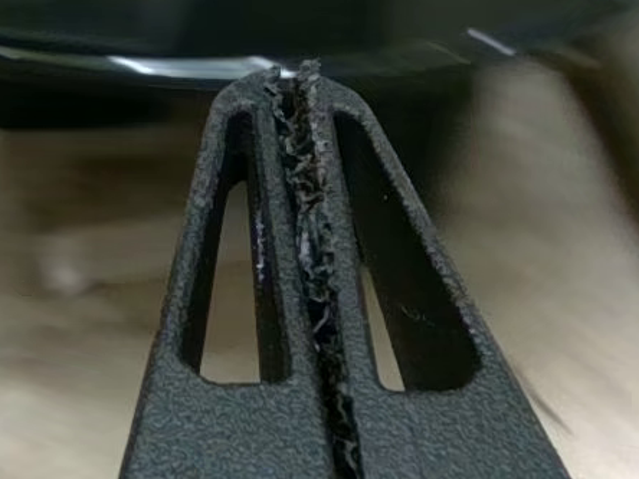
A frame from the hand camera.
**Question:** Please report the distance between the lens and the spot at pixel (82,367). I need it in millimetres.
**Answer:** 860mm or so.

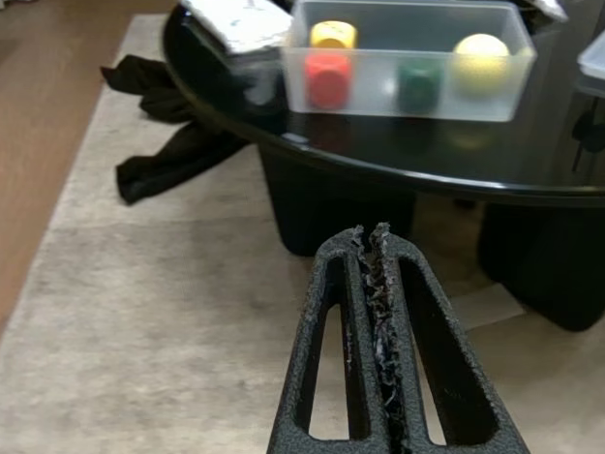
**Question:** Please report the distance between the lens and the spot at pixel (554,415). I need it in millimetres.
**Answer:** 871mm or so.

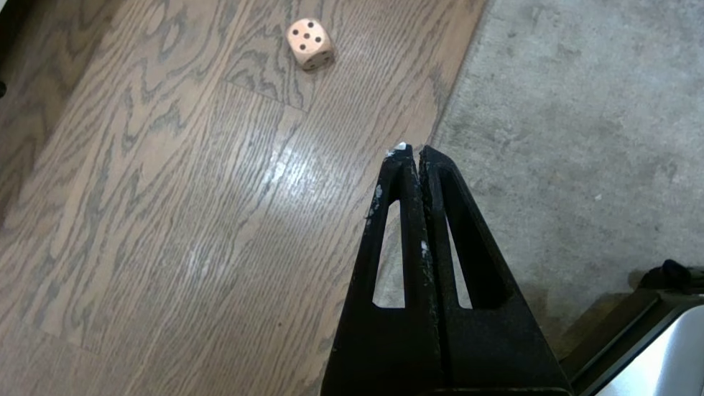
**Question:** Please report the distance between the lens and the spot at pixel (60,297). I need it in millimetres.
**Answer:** 638mm or so.

